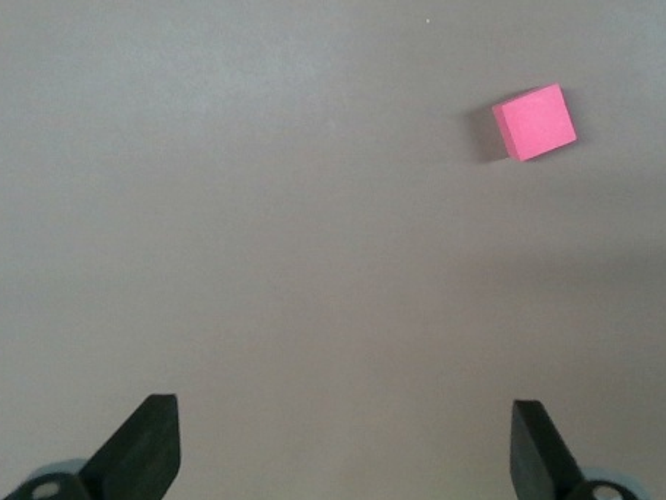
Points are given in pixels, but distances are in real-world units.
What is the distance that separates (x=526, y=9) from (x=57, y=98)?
20.73 inches

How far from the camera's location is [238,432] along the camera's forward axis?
28.57 inches

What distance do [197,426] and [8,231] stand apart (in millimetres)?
326

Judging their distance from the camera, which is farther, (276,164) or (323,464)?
(323,464)

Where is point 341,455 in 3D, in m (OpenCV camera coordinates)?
(0.011, 0.253, 0.715)

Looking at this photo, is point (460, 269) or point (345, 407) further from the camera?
point (345, 407)

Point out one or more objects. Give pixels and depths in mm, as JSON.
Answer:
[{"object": "red cube", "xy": [538, 122], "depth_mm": 534}]

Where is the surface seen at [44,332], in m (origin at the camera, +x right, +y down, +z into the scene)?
(-0.351, 0.100, 0.728)

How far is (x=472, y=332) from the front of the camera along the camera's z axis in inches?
25.82

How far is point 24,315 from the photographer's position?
726 mm

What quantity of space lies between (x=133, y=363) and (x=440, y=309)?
1.245 ft

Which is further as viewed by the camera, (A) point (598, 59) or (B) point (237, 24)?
(B) point (237, 24)

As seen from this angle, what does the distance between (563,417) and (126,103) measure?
0.624 m

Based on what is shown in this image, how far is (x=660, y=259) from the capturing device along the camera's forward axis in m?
0.606

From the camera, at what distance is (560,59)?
57.1cm

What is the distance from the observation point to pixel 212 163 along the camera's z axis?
649 millimetres

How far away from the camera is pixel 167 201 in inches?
26.24

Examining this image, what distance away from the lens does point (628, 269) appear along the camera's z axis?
614mm
